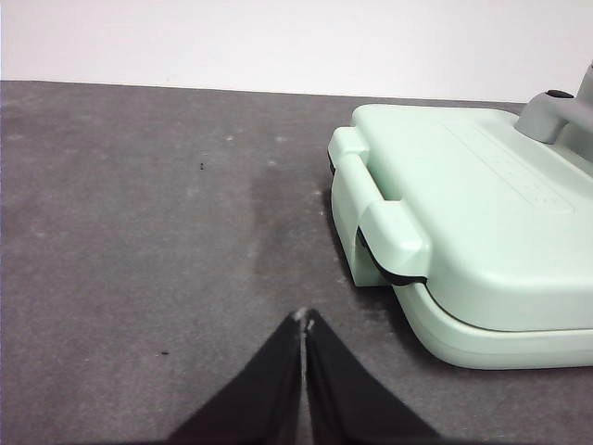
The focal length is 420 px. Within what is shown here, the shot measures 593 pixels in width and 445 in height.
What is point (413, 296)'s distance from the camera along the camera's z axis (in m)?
0.233

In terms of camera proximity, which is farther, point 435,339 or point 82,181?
point 82,181

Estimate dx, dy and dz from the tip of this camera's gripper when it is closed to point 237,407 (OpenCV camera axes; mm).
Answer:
(-13, 3, -49)

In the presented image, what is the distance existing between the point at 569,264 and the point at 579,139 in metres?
0.158

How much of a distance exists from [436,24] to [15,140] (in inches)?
23.50

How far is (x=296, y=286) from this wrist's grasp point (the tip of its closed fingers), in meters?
0.178

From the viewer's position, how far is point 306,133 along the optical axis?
1.797ft

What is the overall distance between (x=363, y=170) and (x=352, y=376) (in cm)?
23.6

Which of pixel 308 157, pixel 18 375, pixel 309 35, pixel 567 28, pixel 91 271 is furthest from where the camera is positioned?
pixel 567 28

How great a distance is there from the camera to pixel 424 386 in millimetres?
243

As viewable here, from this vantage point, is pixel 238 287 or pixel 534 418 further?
pixel 238 287

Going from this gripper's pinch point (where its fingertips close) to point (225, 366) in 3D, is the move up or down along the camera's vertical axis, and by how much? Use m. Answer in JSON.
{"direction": "down", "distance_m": 0.052}

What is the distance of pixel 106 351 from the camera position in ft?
0.790

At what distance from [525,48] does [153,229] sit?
67.3 centimetres

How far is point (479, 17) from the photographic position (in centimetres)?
66.0

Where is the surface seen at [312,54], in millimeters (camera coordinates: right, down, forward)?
(14, -263, 657)

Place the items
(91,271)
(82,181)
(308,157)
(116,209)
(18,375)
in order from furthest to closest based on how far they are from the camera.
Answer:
(308,157) > (82,181) > (116,209) > (91,271) > (18,375)

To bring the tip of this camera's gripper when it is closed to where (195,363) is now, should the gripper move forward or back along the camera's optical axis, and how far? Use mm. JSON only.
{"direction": "forward", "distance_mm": 116}

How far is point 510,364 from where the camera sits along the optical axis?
0.225 meters

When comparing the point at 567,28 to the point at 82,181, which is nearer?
the point at 82,181

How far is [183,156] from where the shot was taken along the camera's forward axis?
0.456m

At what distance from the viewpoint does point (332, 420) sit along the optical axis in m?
0.076

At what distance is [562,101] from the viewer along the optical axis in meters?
0.312

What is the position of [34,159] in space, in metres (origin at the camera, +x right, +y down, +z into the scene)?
(-0.266, -0.062, 0.419)

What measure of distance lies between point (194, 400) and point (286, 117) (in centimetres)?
44.4

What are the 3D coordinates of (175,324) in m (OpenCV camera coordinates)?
(-0.079, 0.063, 0.261)

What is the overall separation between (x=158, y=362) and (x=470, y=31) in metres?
0.672
